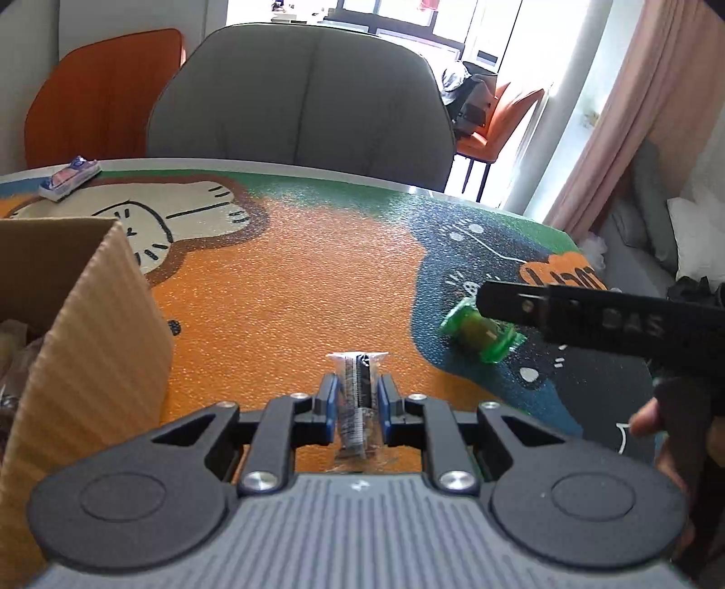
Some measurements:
[request] Quick one: depth of the grey chair at (298, 95) (inches)? A rough figure will do. Write numbers in words.
[reply] Eighteen inches
[request] please estimate depth for the cardboard box at (86, 316)
Answer in inches. A rough figure will do. Write numbers in words.
[reply] Three inches
[request] Distance of the spot at pixel (488, 134) from the lens (inches)? A rough figure will do. Write numbers in words.
[reply] Fifty-nine inches
[request] Work out how far the green-wrapped snack at (476, 329) is from the camera's viewpoint. Answer in inches. A rough figure will do. Write numbers in words.
[reply] Eight inches
[request] Camera distance of the spot at pixel (288, 387) (inches)? A rough figure will do. Write numbers in words.
[reply] Seven inches
[request] Out of the spot at pixel (535, 393) and the spot at pixel (523, 162), which is closer in?
[reply] The spot at pixel (535, 393)
